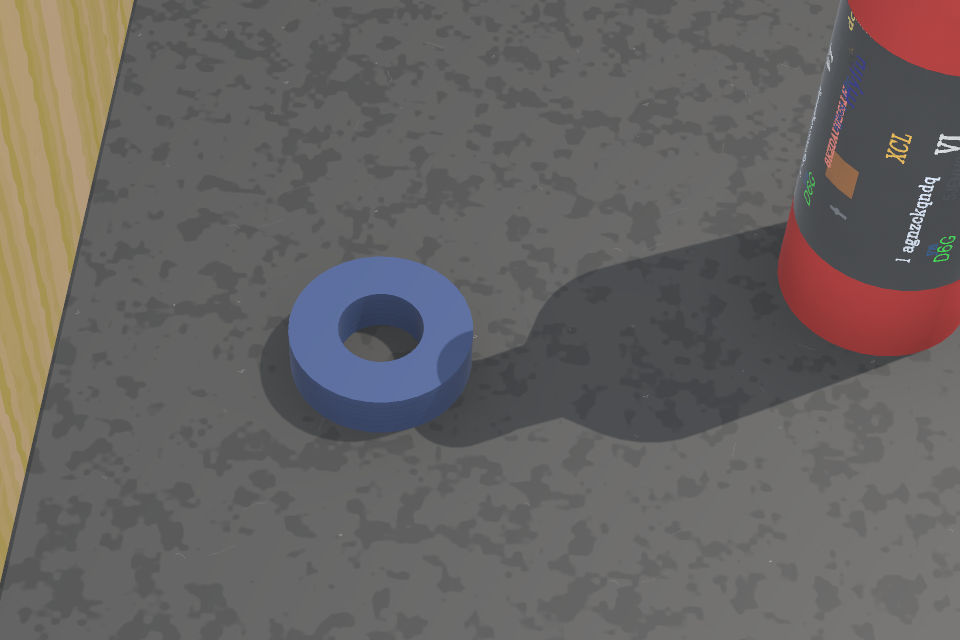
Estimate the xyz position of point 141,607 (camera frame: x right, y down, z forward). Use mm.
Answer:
(-116, 99, 685)

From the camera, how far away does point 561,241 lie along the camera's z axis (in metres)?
0.793

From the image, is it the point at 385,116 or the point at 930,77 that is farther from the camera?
the point at 385,116

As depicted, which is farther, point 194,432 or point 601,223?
point 601,223

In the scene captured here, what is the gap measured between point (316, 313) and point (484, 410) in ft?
0.237

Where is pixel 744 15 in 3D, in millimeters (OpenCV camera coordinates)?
(117, -134, 877)

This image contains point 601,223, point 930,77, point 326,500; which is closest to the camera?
point 930,77

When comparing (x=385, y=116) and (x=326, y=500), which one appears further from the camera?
(x=385, y=116)

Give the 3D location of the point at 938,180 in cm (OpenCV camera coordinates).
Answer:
(15.8, -4.8, 68.4)

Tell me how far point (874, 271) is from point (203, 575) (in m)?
0.265

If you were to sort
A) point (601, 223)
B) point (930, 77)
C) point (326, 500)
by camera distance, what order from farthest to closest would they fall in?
point (601, 223) > point (326, 500) > point (930, 77)

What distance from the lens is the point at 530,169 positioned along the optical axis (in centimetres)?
81.6

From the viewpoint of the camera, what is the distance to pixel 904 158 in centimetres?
67.9

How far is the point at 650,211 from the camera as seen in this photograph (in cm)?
80.5

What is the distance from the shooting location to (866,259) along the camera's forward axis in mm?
724

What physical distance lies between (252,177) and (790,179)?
220 mm

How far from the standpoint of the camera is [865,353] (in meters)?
0.763

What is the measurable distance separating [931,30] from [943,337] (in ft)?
0.553

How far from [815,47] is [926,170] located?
198mm

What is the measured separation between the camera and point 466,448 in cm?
73.0

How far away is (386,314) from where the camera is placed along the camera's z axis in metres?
0.759

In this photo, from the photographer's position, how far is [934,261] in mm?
719

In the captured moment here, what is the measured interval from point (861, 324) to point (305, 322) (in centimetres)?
20.9
